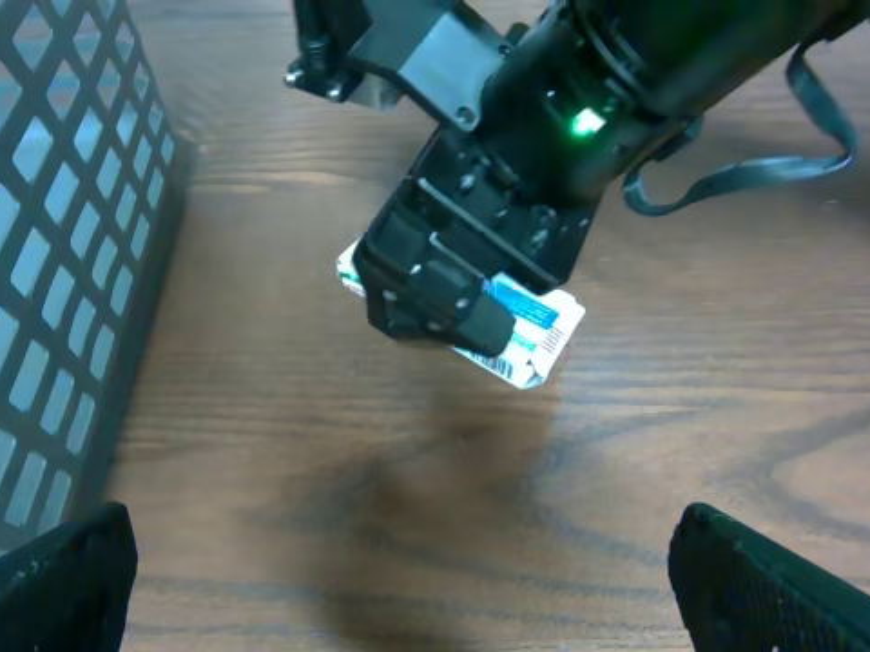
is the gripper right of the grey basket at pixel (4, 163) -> Yes.
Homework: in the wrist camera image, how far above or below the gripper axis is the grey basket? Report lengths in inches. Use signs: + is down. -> -1.3
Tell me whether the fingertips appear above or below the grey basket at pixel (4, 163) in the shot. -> Below.
